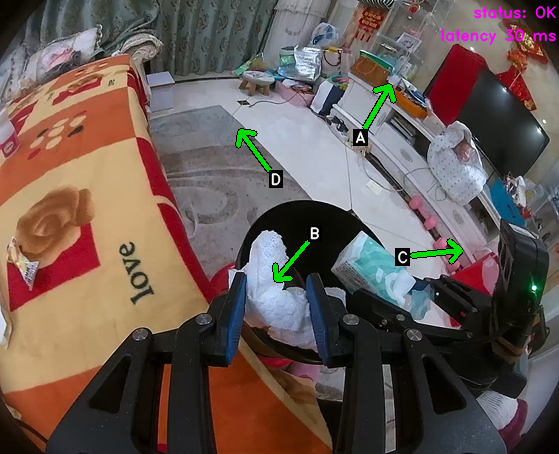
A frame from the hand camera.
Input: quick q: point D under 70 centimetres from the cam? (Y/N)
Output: N.
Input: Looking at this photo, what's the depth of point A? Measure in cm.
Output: 109.3 centimetres.
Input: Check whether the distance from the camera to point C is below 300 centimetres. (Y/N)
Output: Y.
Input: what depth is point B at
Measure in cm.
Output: 11.8 centimetres.
